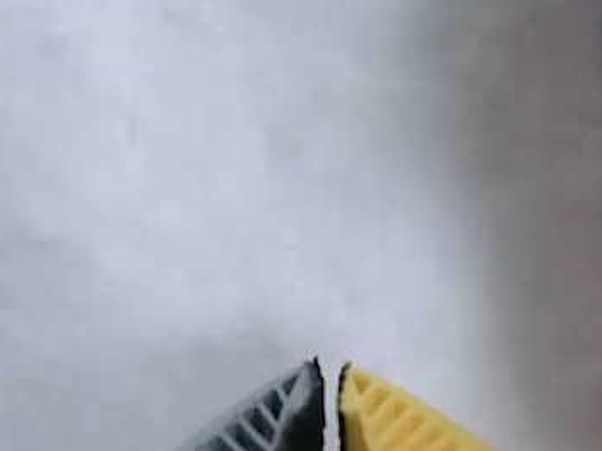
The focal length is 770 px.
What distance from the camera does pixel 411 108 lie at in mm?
179

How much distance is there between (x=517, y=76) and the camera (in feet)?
0.575

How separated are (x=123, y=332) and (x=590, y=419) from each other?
10.8cm

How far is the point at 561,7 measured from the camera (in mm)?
174

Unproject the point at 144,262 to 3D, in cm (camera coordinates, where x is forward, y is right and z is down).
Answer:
(18.5, -3.6, 0.9)

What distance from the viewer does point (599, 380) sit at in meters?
0.166

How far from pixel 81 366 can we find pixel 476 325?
92 mm

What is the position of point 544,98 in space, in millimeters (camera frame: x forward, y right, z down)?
(174, 56, -29)

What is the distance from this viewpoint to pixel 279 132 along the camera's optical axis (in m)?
0.183

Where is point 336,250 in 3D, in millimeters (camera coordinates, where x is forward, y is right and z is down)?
(178, 8, 6)

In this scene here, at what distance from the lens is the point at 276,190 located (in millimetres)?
182

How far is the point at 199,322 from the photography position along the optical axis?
0.594 feet

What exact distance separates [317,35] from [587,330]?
0.304 ft

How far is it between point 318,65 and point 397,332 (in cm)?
6.5

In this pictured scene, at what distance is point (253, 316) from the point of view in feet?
0.588

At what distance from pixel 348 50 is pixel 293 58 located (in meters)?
0.013

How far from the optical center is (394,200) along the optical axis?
0.177m
